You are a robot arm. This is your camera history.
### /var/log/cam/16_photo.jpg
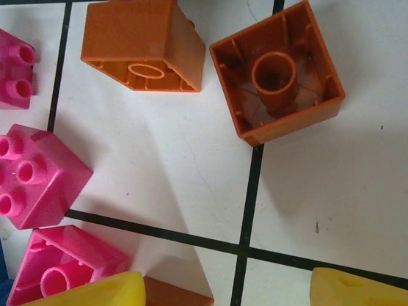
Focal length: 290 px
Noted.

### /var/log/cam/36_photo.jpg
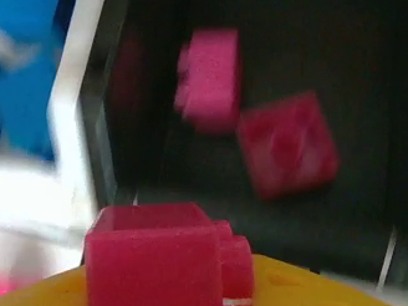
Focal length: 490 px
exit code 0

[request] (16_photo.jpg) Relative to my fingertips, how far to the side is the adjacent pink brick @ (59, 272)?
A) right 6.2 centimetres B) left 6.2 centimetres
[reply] B) left 6.2 centimetres
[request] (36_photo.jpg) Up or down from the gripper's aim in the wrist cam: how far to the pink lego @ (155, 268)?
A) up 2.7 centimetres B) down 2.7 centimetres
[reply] A) up 2.7 centimetres
